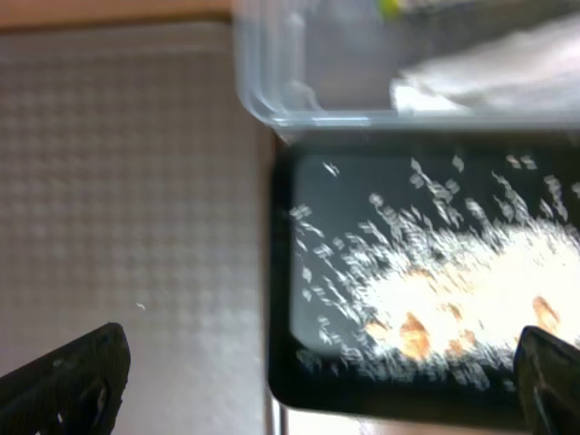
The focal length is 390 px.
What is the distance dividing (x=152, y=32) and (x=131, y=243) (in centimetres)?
16.4

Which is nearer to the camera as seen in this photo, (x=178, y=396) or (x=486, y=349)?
(x=486, y=349)

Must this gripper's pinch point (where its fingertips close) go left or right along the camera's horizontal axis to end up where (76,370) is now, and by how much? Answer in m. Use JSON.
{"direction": "left", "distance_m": 0.047}

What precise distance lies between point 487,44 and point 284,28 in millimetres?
139

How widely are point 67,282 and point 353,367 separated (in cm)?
24.5

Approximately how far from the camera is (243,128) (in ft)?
0.97

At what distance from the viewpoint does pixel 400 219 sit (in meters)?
0.28

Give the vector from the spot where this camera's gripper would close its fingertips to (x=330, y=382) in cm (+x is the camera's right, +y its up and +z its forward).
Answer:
(2.5, -9.2, 20.5)

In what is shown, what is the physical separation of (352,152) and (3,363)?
352 millimetres

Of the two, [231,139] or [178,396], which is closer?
[231,139]

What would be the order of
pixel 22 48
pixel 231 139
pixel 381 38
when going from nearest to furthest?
1. pixel 381 38
2. pixel 231 139
3. pixel 22 48

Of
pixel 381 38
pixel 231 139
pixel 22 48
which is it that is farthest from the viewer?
pixel 22 48

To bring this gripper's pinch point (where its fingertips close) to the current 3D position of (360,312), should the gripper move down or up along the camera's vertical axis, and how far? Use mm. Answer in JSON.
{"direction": "down", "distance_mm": 37}

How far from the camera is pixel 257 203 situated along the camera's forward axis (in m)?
0.30

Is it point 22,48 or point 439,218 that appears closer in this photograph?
point 439,218

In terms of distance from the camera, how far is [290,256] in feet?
0.98

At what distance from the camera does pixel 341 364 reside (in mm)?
301

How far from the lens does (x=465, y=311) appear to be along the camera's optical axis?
275 millimetres

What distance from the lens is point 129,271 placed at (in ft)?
1.07

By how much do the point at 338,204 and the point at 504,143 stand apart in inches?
4.76

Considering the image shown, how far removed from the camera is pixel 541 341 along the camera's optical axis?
82mm

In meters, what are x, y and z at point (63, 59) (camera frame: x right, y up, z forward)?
(-0.178, 0.124, 0.319)

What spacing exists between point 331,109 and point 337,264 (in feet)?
0.37

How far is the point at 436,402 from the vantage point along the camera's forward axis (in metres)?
0.28

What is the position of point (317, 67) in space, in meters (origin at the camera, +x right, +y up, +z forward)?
(0.020, 0.107, 0.277)

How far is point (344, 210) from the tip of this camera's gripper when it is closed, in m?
0.20

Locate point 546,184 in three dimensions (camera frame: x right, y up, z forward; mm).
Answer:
(178, 23, 258)
